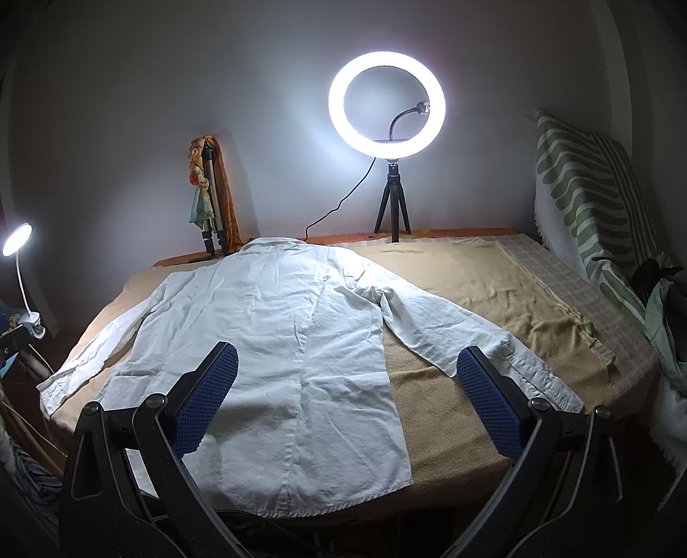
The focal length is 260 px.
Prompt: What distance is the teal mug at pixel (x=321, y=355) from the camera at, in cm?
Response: no teal mug in view

Prompt: How far away does pixel (x=562, y=171) sit from the point where this was shot, in cm?
Response: 51.6 cm

Prompt: What's the length of the vector from pixel (x=218, y=333) to pixel (x=498, y=237), in cm?
Response: 69.7 cm

Prompt: Does this frame include the cloth? Write 1 for yes and 0 for no.
Response: 1

